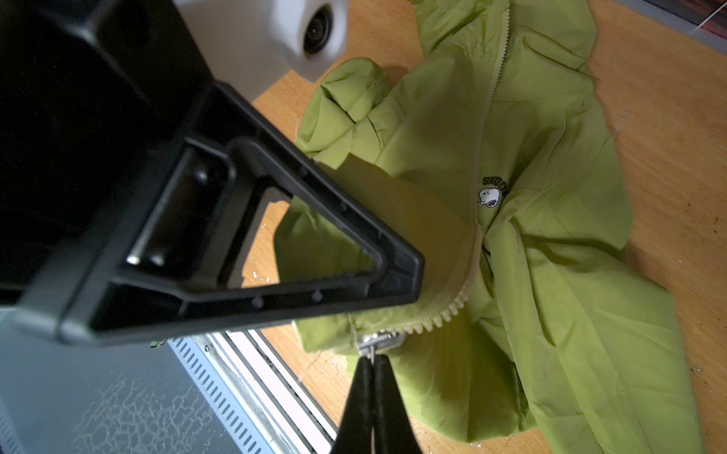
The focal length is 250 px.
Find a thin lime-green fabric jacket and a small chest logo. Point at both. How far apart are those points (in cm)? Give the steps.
Thin lime-green fabric jacket: pixel (475, 153), depth ≈ 34.7 cm
Small chest logo: pixel (490, 194), depth ≈ 32.9 cm
Gap in the image plane ≈ 5.6 cm
Depth gap = 34.7 - 32.9 = 1.8 cm
Straight-line distance = sqrt(gap in the image plane^2 + depth gap^2) = sqrt(5.6^2 + 1.8^2) = 5.9 cm
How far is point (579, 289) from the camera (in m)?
0.275
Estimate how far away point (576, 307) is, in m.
0.275
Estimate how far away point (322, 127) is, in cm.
37.2
